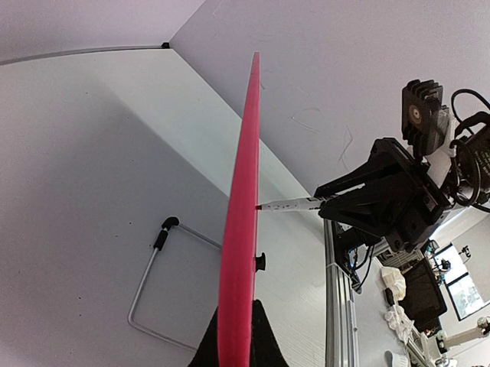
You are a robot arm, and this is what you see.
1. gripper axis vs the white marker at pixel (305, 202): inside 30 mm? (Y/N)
N
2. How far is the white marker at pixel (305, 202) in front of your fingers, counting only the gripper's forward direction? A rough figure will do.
approx. 0.12 m
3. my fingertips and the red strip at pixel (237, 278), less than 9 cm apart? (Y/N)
Y
